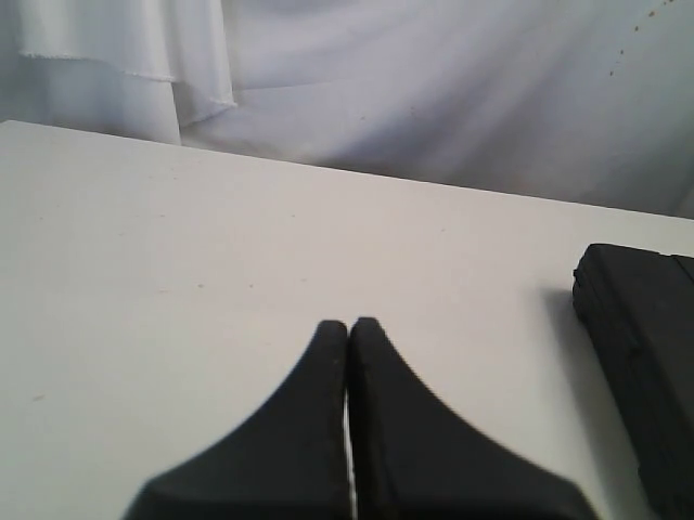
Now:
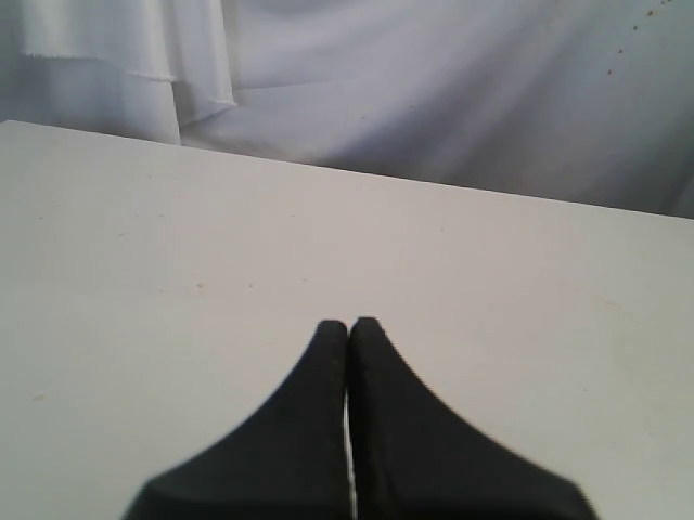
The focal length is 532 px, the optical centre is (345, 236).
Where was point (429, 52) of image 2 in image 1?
[430, 52]
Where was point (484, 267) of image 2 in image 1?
[485, 267]
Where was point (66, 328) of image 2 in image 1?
[64, 329]
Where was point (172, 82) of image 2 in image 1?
[172, 83]
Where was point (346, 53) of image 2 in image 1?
[346, 53]
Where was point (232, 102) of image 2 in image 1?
[232, 102]
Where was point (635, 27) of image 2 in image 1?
[637, 28]
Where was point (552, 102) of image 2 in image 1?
[553, 102]
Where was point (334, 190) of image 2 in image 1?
[334, 190]
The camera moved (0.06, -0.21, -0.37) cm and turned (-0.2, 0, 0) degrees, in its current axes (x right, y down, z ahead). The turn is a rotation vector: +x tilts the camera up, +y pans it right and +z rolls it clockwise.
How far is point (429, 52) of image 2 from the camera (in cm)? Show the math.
In image 1: (430, 52)
Lens distortion: small
Corrected for the turn = (430, 52) rotated by (0.2, 0, 0) degrees = (430, 50)
Disparity in y = 50 − 52 = -2 px, too small to triangulate
Estimated depth ≈ 78.2 cm
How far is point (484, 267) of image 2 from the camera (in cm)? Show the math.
In image 1: (485, 267)
Lens distortion: small
Corrected for the turn = (485, 267) rotated by (0.2, 0, 0) degrees = (485, 265)
Disparity in y = 265 − 267 = -2 px, too small to triangulate
Estimated depth ≈ 52.5 cm
